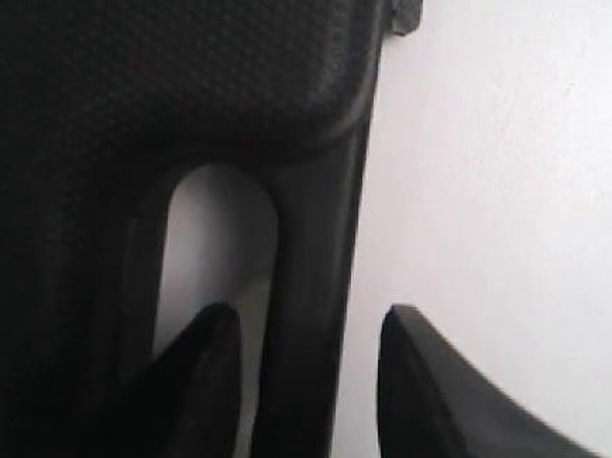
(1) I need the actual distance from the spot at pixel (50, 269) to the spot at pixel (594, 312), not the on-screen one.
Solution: about 0.115 metres
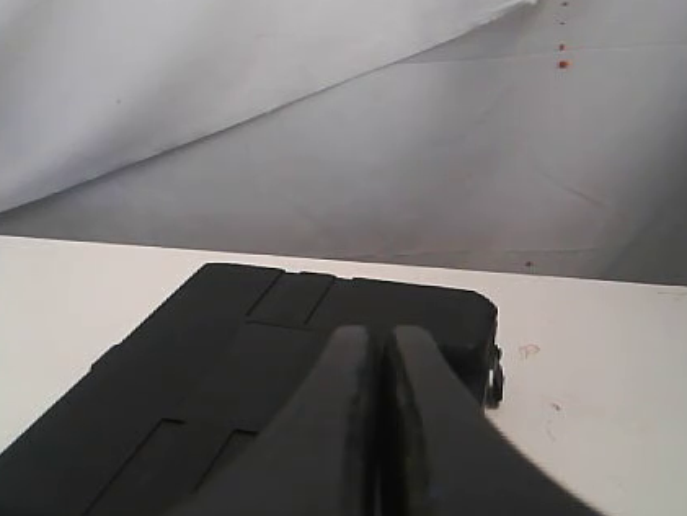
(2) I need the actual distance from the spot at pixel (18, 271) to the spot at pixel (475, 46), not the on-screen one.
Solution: about 0.536 metres
